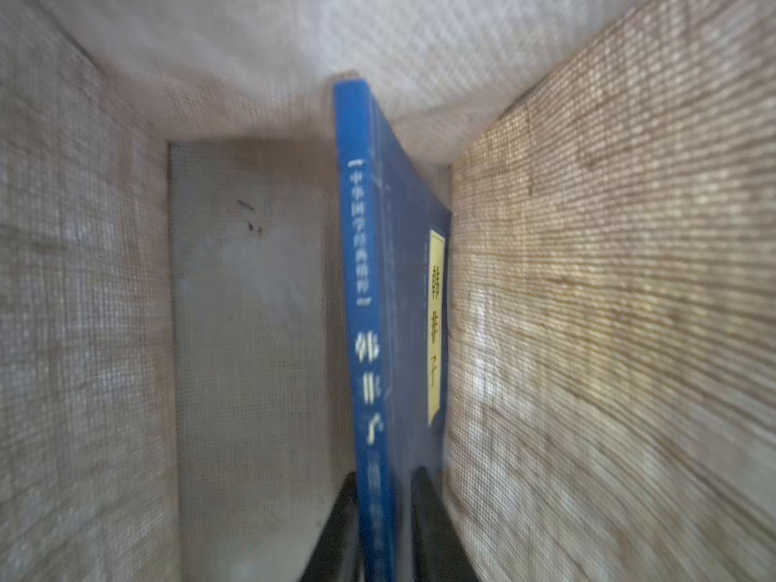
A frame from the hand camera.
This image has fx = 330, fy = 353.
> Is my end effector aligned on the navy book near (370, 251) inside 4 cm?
no
